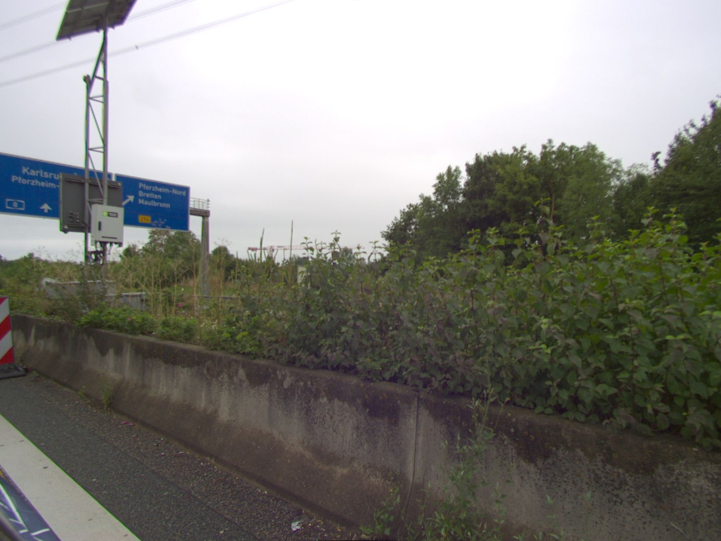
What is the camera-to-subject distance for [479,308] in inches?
95.7

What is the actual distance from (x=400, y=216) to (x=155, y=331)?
127 ft

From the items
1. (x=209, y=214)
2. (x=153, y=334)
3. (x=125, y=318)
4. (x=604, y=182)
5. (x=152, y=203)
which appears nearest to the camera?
(x=125, y=318)

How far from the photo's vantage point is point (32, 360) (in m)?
7.19

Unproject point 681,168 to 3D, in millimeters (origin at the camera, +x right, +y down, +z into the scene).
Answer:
(18069, -5592, 25298)

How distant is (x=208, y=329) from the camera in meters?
5.08

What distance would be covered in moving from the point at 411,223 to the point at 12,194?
32.6 metres

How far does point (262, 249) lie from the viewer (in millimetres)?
4898

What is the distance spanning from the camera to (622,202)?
2602 cm

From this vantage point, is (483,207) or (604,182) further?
(483,207)

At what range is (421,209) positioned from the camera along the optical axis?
38.1 metres

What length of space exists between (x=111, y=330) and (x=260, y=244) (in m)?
2.66

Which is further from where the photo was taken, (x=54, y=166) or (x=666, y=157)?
(x=54, y=166)

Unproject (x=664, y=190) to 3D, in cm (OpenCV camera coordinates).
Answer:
(1722, -440, 2542)

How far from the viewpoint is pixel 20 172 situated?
1300 inches

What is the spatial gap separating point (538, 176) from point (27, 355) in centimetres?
3283

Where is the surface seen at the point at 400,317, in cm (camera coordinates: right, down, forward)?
(31, 35, 350)

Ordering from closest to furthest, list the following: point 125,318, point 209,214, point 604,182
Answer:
point 125,318 < point 604,182 < point 209,214

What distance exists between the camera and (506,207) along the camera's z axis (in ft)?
102

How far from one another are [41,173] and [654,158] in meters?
43.9

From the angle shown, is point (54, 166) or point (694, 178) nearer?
point (694, 178)

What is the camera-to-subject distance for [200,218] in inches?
1770

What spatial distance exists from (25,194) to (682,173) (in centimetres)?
4338
